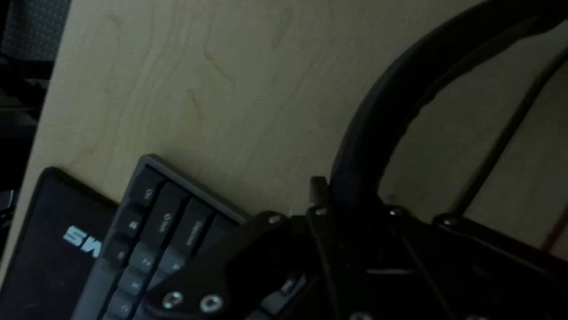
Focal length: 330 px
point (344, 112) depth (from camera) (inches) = 7.9
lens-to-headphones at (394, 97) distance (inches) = 4.9
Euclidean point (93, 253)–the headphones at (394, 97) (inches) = 9.6
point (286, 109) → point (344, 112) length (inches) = 1.4
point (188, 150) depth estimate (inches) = 8.8
